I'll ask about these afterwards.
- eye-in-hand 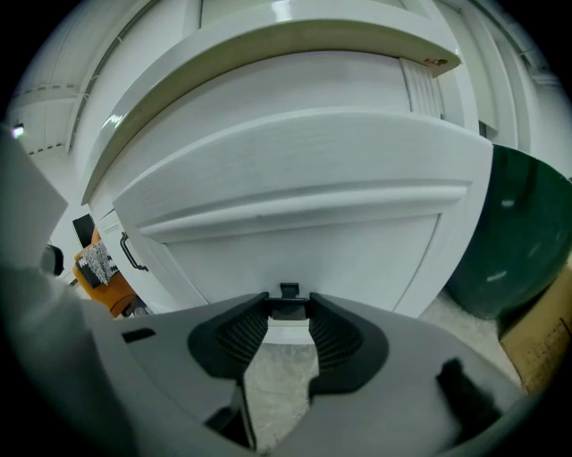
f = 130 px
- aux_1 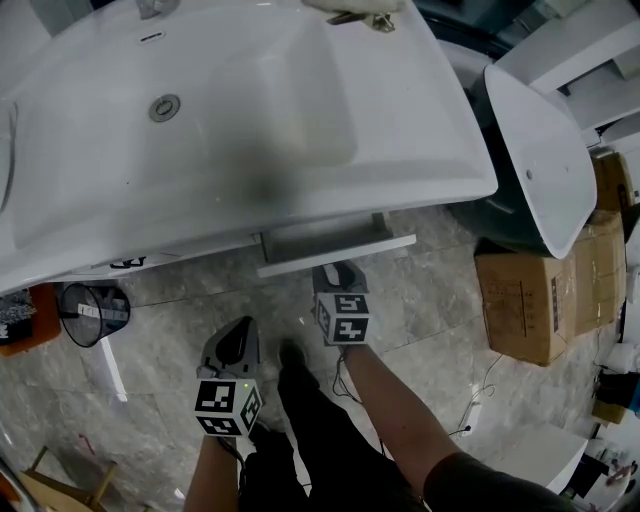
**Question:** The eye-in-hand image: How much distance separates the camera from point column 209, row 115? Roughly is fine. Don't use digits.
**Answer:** twelve centimetres

